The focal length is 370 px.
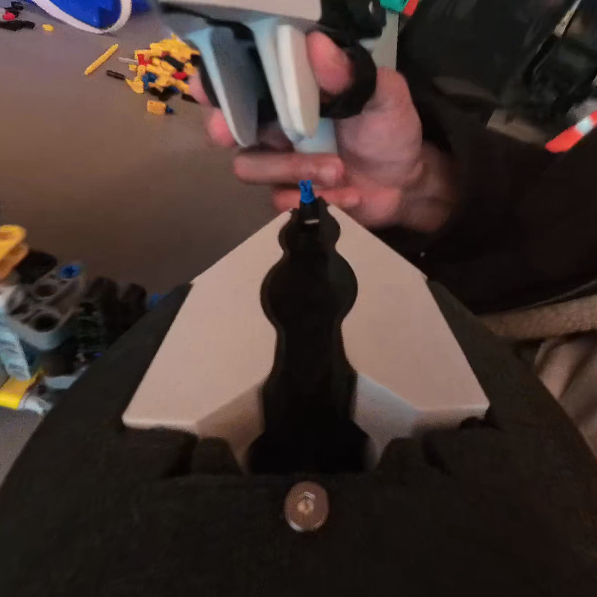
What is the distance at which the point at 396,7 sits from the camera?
3.447ft

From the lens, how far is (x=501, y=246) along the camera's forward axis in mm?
260

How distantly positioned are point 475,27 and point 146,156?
112.3cm

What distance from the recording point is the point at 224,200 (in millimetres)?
282

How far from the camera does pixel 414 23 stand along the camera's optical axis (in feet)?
3.54

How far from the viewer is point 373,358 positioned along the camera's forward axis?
77 millimetres

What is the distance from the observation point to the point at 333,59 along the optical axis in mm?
145

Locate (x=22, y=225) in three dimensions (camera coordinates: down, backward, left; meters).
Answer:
(-0.045, -0.220, 0.159)

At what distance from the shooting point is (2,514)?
59 millimetres

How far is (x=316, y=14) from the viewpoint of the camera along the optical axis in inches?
5.11

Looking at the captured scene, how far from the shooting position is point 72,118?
293 mm

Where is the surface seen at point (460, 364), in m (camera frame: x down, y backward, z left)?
(0.012, -0.075, -0.033)

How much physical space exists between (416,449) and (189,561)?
0.04 m

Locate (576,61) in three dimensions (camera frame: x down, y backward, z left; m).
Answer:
(-1.873, -2.583, -2.193)
